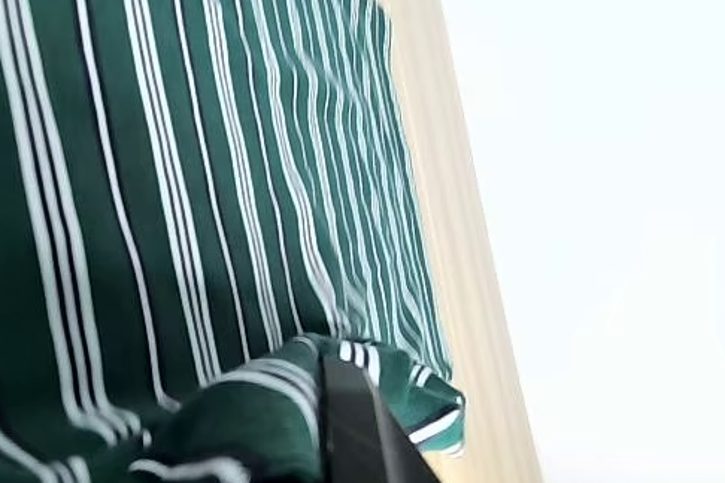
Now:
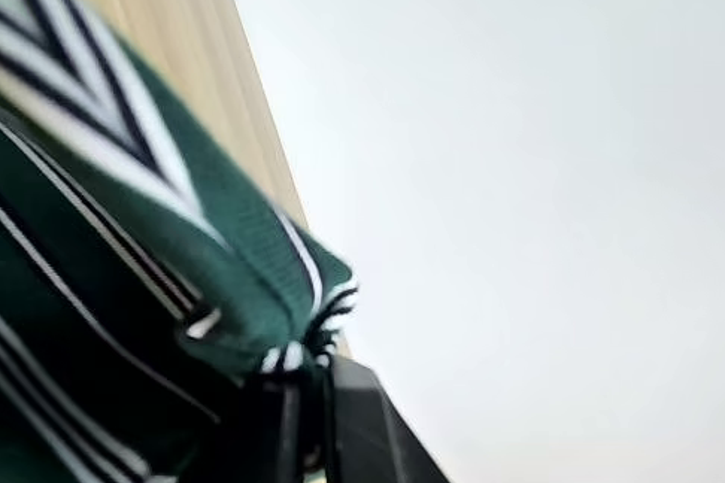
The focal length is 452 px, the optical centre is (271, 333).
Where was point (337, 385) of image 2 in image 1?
on the gripper
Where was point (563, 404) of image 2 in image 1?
out of view
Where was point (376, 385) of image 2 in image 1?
on the gripper
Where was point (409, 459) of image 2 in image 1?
on the gripper
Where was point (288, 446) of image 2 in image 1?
on the gripper
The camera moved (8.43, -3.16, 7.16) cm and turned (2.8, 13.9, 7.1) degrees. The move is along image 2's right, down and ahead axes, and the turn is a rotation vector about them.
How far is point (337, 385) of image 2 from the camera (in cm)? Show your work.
Same point in image 1: it moves with the camera, so can't triangulate
Depth ≈ 7.4 cm
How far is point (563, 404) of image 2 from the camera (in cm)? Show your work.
Same point in image 1: out of view, so can't triangulate
Depth ≈ 58.4 cm
